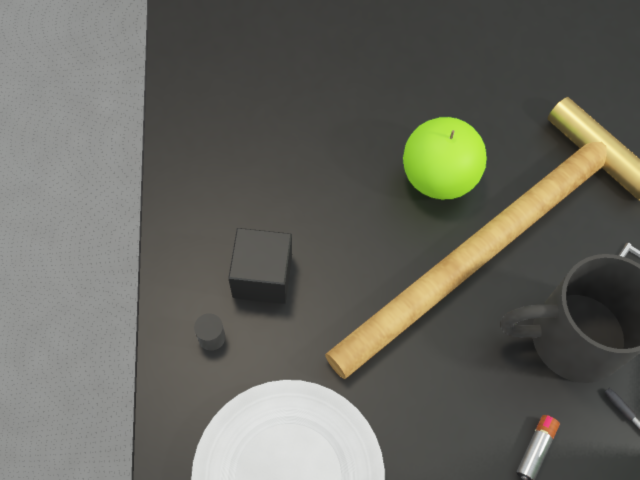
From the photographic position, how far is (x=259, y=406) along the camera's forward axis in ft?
1.974

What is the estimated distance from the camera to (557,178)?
2.224ft

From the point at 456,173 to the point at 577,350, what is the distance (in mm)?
170

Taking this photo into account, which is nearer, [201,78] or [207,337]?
[207,337]

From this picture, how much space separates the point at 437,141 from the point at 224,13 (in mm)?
274

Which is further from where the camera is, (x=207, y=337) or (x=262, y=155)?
(x=262, y=155)

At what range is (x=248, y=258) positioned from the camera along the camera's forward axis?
0.618 metres

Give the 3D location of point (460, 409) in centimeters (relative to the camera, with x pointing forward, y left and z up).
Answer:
(61.6, -11.0, -13.3)

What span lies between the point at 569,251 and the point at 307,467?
290 mm

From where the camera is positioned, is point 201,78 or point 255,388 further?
point 201,78

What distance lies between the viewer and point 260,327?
0.641 meters

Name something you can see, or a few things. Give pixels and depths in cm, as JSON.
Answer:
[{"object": "hammer", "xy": [495, 234], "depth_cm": 65.4}, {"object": "plug", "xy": [622, 406], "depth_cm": 61.3}]

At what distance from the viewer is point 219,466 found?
58.3 cm

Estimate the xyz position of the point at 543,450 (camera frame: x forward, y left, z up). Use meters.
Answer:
(0.591, -0.168, -0.159)

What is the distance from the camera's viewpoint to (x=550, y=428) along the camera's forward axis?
597 millimetres

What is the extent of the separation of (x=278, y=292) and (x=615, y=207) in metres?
0.312

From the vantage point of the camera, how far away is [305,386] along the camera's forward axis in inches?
23.84

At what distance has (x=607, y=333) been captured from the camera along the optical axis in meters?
0.642
